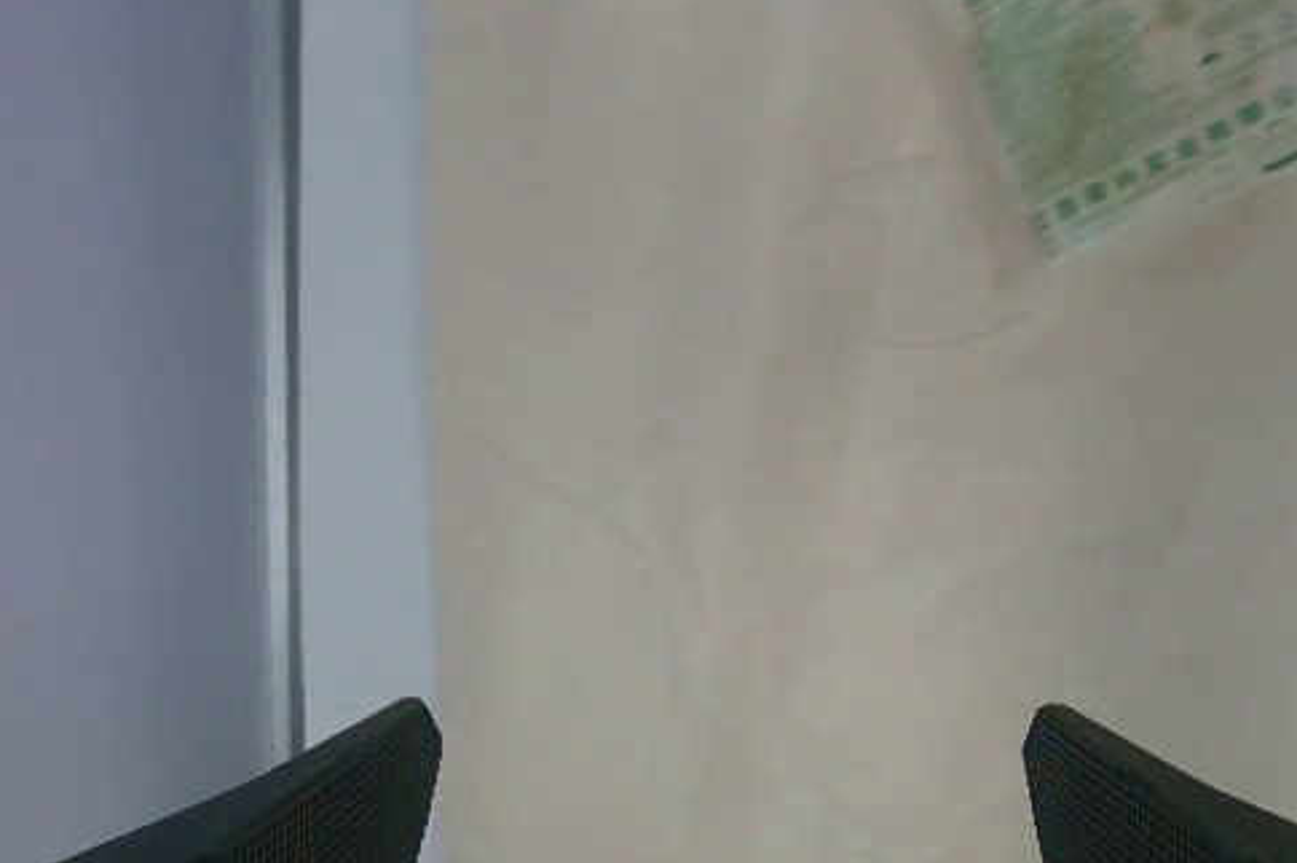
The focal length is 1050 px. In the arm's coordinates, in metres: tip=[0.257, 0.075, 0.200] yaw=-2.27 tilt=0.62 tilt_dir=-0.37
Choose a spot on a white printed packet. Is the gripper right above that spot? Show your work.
White printed packet: pixel (1145, 84)
Going straight down, the gripper lands at: (874, 480)
Gap right in the picture ≈ 0.065 m
Gap up in the picture ≈ 0.107 m
Picture right, in the arm's axes = (cos(yaw), sin(yaw)) = (cos(-2.27), sin(-2.27)) = (-0.644, -0.765)
Picture up, in the arm's axes = (-sin(yaw), cos(yaw)) = (0.765, -0.644)
Move = gap right · picture right + gap up · picture up = 0.065 · (-0.644, -0.765) + 0.107 · (0.765, -0.644) = (0.040, -0.119) m
Goal = tip + move = (0.257, 0.075) + (0.040, -0.119) = (0.297, -0.044) m
Distance to move = √(0.040² + (-0.119)²) = 0.126 m
Lined up (within 0.02 m)? 0.126 ≥ 0.02, so no
